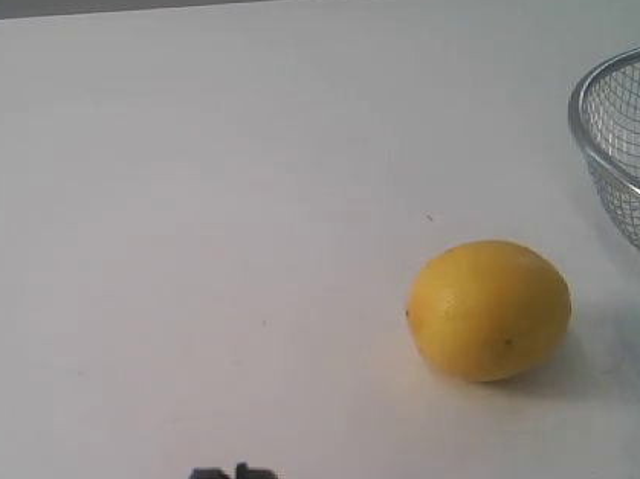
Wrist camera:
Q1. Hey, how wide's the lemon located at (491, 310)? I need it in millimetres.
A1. 60 mm

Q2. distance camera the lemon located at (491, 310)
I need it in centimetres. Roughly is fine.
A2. 27 cm

